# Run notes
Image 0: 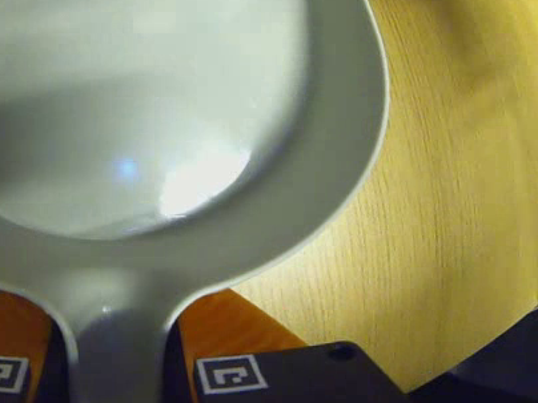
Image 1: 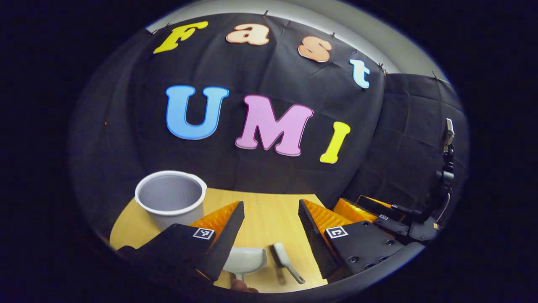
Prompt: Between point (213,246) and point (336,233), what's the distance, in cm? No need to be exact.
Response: 8 cm

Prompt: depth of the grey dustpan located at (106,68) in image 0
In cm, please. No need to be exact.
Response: 14 cm

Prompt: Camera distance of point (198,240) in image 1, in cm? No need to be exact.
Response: 6 cm

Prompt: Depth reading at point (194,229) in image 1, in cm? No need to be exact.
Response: 7 cm

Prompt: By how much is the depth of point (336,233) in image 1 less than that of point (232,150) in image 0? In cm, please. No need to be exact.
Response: 10 cm

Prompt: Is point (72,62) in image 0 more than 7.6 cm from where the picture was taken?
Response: yes

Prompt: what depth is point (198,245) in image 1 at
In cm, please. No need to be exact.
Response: 5 cm

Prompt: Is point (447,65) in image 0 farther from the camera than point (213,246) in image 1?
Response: yes

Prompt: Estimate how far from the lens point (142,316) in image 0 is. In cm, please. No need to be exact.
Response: 11 cm

